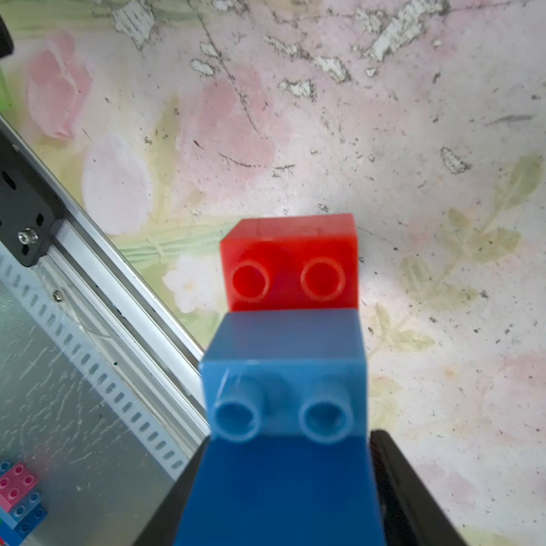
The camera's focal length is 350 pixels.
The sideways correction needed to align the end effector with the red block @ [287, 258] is 2 mm left.
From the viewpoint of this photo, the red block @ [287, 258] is 93 mm away.
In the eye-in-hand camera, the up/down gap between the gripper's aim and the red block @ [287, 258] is 46 mm up.
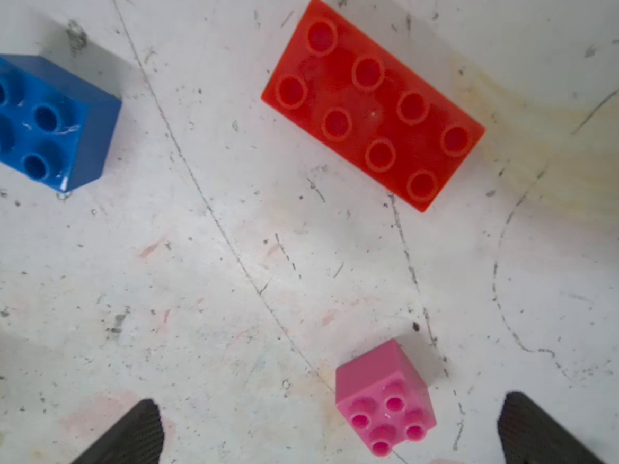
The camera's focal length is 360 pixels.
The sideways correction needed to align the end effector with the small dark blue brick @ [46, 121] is 88 mm left.
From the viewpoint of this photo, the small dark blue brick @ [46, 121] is 111 mm away.
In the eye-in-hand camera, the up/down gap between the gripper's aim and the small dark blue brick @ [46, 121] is 63 mm up.
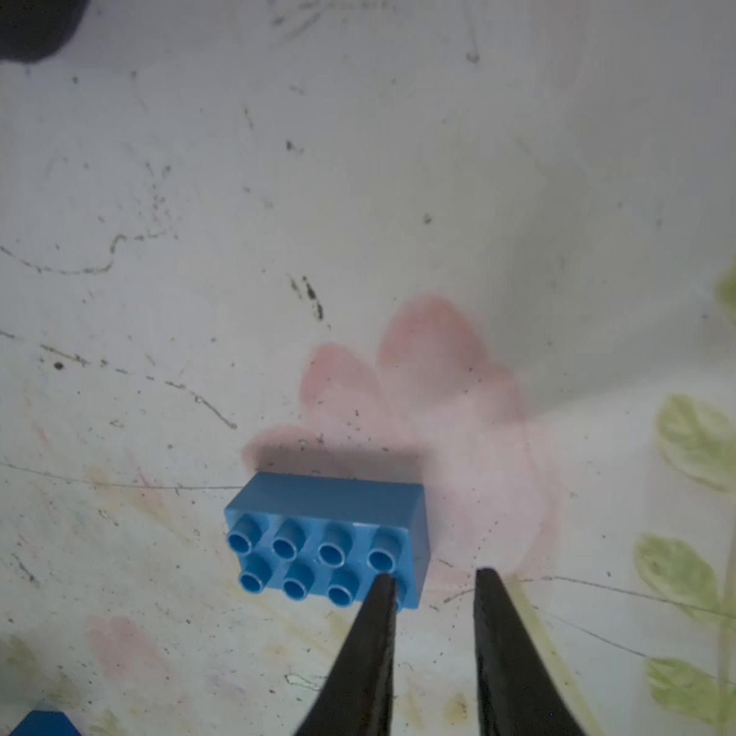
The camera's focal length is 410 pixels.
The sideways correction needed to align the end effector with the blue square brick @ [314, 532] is 37 mm left.
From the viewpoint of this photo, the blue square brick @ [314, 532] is 130 mm away.
